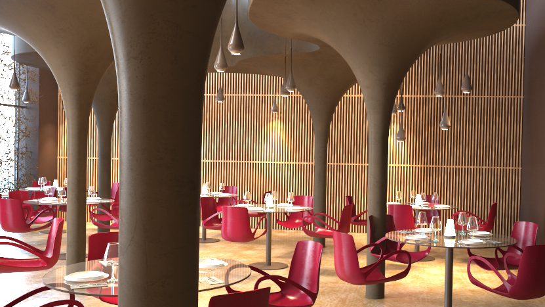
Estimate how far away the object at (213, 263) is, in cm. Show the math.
Edges: (198, 265), (227, 263)
Real size ≈ 25.8 cm
Size in pixels = sqrt((227 - 198)^2 + (265 - 263)^2) = 29 px
Focal length ≈ 580 px
Distance = focal length * real size / size in pixels = 580 * 25.8 / 29 = 516.0 cm
